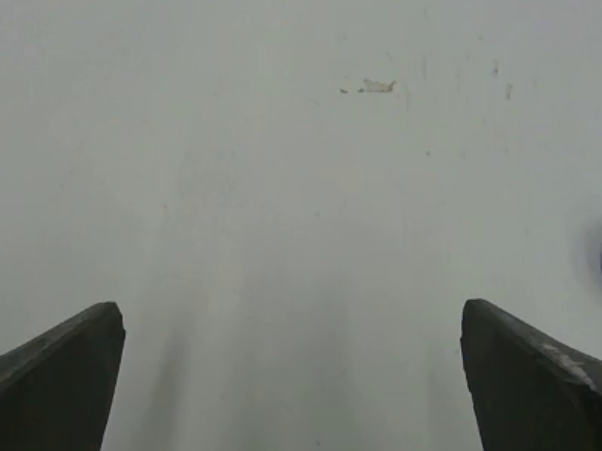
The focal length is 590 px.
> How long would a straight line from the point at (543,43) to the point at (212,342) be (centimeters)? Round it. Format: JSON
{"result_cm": 24}
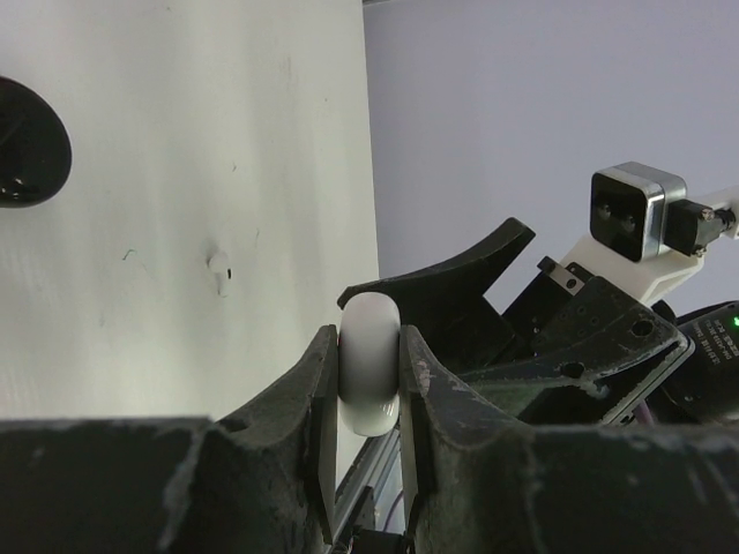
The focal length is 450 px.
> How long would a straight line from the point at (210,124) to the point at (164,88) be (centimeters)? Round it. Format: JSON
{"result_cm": 5}
